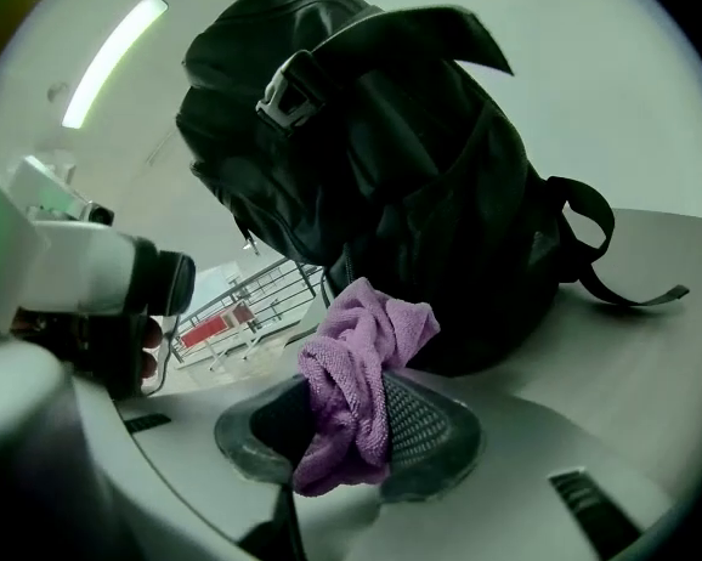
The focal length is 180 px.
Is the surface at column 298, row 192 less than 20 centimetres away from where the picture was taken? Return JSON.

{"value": true}

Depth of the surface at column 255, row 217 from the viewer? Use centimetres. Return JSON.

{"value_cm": 18.0}

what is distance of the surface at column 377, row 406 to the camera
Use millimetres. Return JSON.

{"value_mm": 80}

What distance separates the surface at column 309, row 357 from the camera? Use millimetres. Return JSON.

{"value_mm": 89}

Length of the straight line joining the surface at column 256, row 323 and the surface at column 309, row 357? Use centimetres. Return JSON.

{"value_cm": 381.1}

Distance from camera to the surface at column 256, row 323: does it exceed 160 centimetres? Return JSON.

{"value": true}

